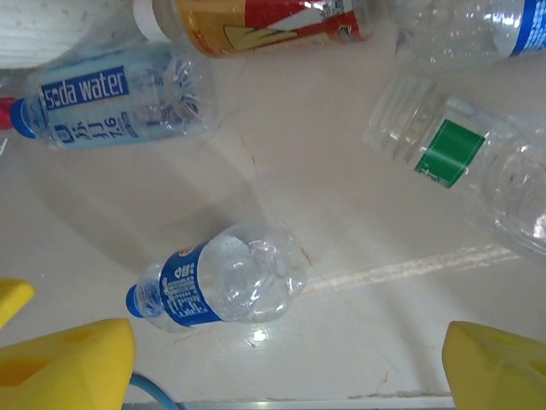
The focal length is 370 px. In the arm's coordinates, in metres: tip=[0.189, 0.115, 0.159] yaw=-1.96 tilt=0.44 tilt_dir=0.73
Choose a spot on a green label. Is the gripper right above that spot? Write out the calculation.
Green label: pixel (450, 153)
Where the gripper would land: (381, 200)
Offset right in the image ≈ 0.035 m
Offset up in the image ≈ 0.037 m
Image right, in the arm's axes = (cos(yaw), sin(yaw)) = (cos(-1.96), sin(-1.96)) = (-0.379, -0.925)
Image up, in the arm's axes = (-sin(yaw), cos(yaw)) = (0.925, -0.379)
Move = offset right · image right + offset up · image up = 0.035 · (-0.379, -0.925) + 0.037 · (0.925, -0.379) = (0.021, -0.046) m
Target = tip + move = (0.189, 0.115) + (0.021, -0.046) = (0.210, 0.069) m
Distance to move = √(0.021² + (-0.046)²) = 0.051 m
Lined up (within 0.02 m)? 0.051 ≥ 0.02, so no
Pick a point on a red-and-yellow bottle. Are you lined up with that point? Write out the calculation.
Red-and-yellow bottle: pixel (268, 12)
Where the gripper would land: (381, 200)
Offset right in the image ≈ -0.047 m
Offset up in the image ≈ 0.097 m
Image right, in the arm's axes = (cos(yaw), sin(yaw)) = (cos(-1.96), sin(-1.96)) = (-0.379, -0.925)
Image up, in the arm's axes = (-sin(yaw), cos(yaw)) = (0.925, -0.379)
Move = offset right · image right + offset up · image up = -0.047 · (-0.379, -0.925) + 0.097 · (0.925, -0.379) = (0.108, 0.007) m
Target = tip + move = (0.189, 0.115) + (0.108, 0.007) = (0.297, 0.122) m
Distance to move = √(0.108² + 0.007²) = 0.108 m
Lined up (within 0.02 m)? 0.108 ≥ 0.02, so no
